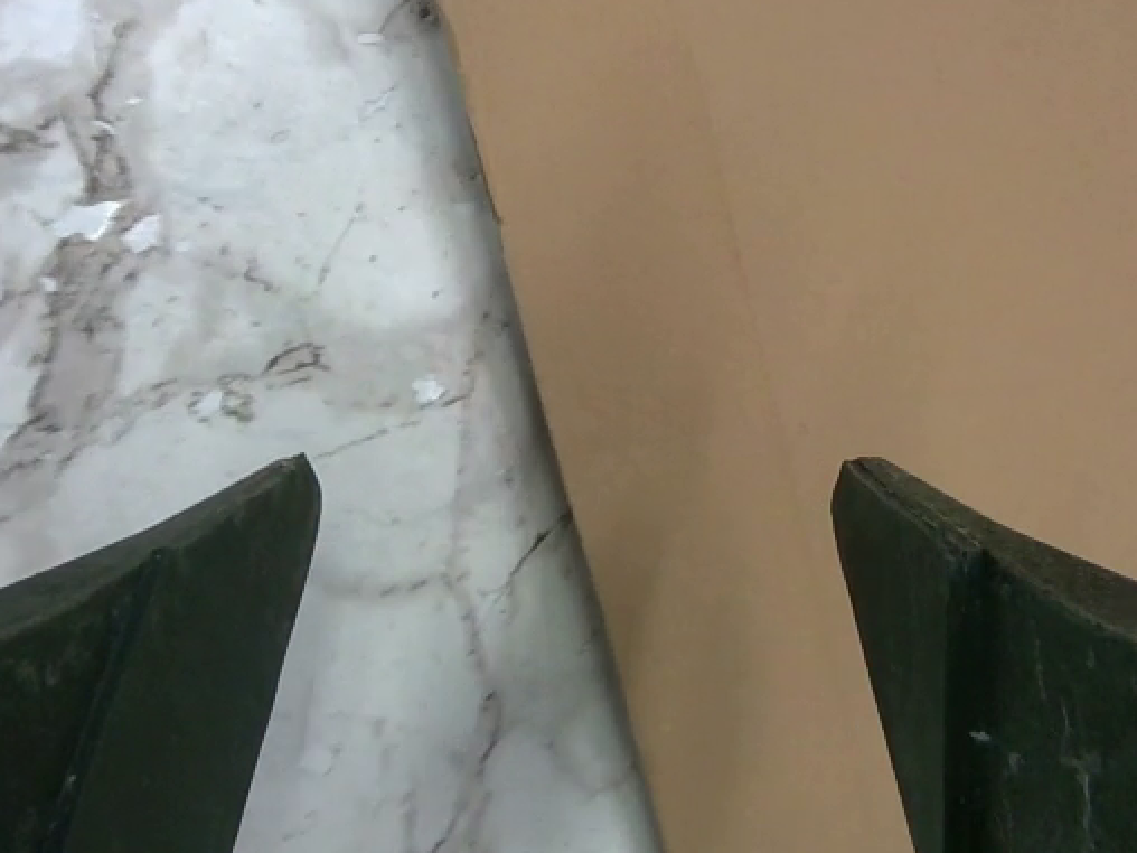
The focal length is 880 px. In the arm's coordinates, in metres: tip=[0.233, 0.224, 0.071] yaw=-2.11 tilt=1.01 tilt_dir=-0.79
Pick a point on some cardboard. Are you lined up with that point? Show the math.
Cardboard: at (945, 193)
Where the gripper would land, going straight down: (480, 464)
Gap right in the picture ≈ 0.123 m
Gap up in the picture ≈ 0.071 m
Picture right, in the arm's axes = (cos(yaw), sin(yaw)) = (cos(-2.11), sin(-2.11)) = (-0.513, -0.858)
Picture up, in the arm's axes = (-sin(yaw), cos(yaw)) = (0.858, -0.513)
Move = gap right × picture right + gap up × picture up = 0.123 × (-0.513, -0.858) + 0.071 × (0.858, -0.513) = (-0.002, -0.142) m
Target = tip + move = (0.233, 0.224) + (-0.002, -0.142) = (0.231, 0.082) m
Distance to move = √((-0.002)² + (-0.142)²) = 0.142 m
Lined up (within 0.02 m)? 0.142 ≥ 0.02, so no
